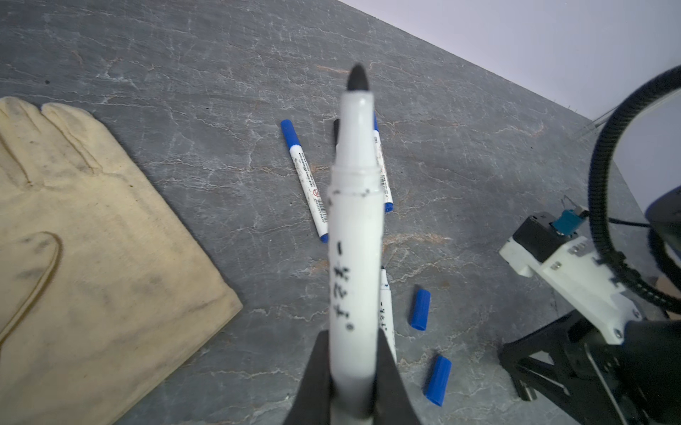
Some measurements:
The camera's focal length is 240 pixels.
### Please report the distance between the lens and the spot at pixel column 294, row 194. Answer in centimeters.
24.7 centimeters

### Find the depth of the spot at pixel column 318, row 88. Answer in centimeters.
32.3 centimeters

### What's the camera depth reading for the spot at pixel column 148, row 107 (centimeters)?
23.4 centimeters

### The spot at pixel column 623, row 409 is how far from the camera (centimeters)?
15.1 centimeters

### Which is farther out, the spot at pixel column 69, row 236 or the spot at pixel column 394, row 101?
the spot at pixel column 394, row 101

### What distance separates the spot at pixel column 173, row 100 from the camera (centimeters)?
24.5 centimeters

### Give the 3D distance separating the spot at pixel column 294, row 194 and the spot at pixel column 623, row 409. Answer in centimeters.
28.1 centimeters

